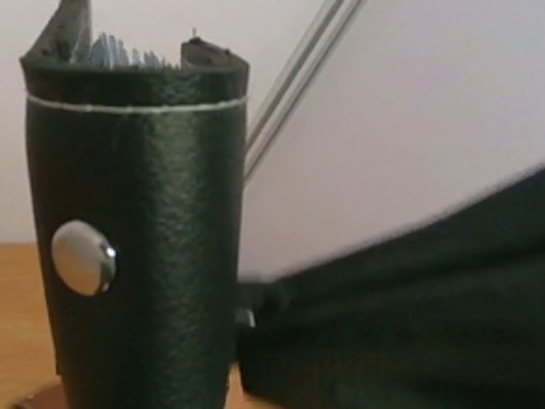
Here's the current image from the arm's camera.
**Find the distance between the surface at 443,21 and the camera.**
32.6 in

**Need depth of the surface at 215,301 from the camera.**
2.6 in

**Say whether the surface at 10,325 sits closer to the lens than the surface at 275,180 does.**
yes

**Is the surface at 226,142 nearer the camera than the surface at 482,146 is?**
yes

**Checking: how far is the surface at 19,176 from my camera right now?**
27.6 in

